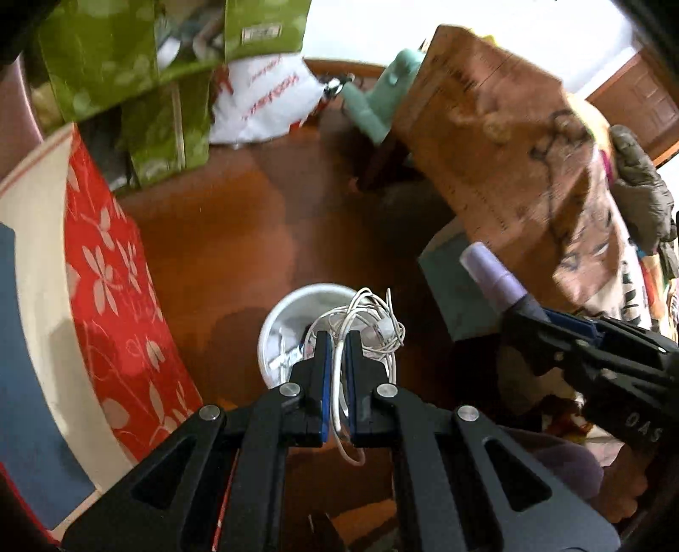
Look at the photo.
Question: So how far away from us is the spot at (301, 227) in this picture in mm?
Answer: 578mm.

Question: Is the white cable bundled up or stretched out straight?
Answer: It is looped into a bundle.

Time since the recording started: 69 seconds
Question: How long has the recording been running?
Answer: 69 seconds

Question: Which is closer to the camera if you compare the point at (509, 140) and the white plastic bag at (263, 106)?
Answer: The point at (509, 140).

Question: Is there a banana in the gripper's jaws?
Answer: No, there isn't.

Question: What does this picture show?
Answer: A black gripper holds a bundle of white cable over a small white container on a brown surface, with bags, green boxes and other household items around it.

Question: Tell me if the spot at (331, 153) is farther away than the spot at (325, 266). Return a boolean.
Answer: True

